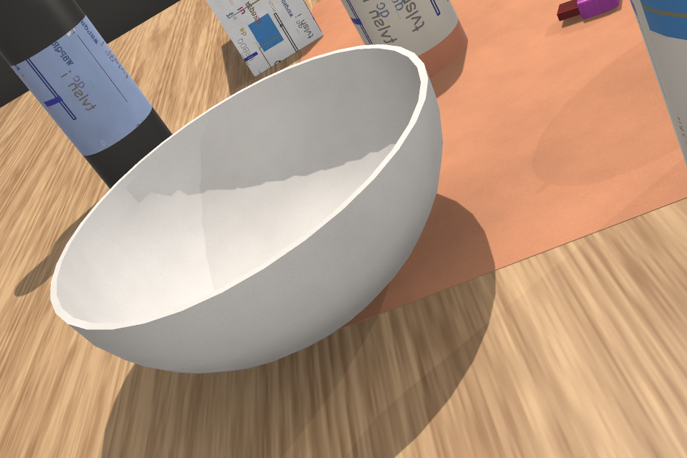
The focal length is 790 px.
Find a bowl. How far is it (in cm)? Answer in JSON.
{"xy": [256, 210], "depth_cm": 40.0}
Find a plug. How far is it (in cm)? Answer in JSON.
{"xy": [585, 8], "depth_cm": 41.5}
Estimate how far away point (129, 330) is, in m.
0.262
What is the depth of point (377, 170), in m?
0.258
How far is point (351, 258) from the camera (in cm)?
25.9
